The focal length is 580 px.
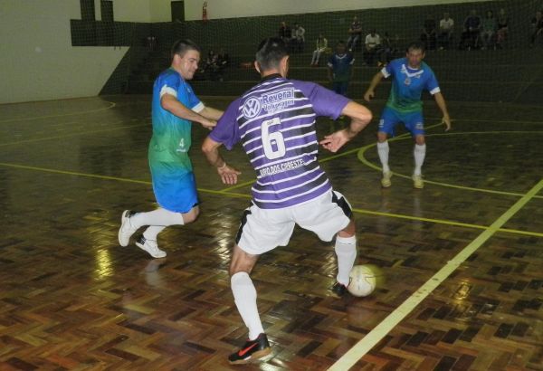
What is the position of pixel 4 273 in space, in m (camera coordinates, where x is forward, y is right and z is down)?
(5.23, -2.41, 0.79)

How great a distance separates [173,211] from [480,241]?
3104 mm

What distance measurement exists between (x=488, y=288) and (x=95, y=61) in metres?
28.7

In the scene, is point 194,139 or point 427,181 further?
point 194,139

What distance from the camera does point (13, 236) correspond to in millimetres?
6359

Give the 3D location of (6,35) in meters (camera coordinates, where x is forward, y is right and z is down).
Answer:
(25.91, -11.82, -6.69)

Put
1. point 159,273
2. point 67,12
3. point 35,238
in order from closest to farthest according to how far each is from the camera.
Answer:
point 159,273
point 35,238
point 67,12

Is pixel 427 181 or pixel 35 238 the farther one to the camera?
pixel 427 181

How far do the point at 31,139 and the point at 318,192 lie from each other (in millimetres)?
12355

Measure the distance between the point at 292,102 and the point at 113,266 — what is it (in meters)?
2.79

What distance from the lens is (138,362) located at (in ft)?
11.9

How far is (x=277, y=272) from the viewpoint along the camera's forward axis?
5211mm

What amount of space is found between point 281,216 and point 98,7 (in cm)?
2906

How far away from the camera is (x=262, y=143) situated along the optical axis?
360cm

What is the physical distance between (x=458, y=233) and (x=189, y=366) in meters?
3.67

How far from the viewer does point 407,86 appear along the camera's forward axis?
8.10 meters

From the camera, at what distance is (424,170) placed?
31.8 feet

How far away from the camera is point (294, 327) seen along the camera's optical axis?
4098 mm

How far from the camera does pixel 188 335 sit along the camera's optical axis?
13.1 feet

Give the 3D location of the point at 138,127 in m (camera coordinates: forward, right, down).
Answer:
(16.69, -3.84, -1.68)

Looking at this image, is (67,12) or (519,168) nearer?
(519,168)

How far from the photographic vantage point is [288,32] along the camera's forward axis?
96.1 ft

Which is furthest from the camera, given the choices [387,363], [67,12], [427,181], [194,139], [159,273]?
[67,12]
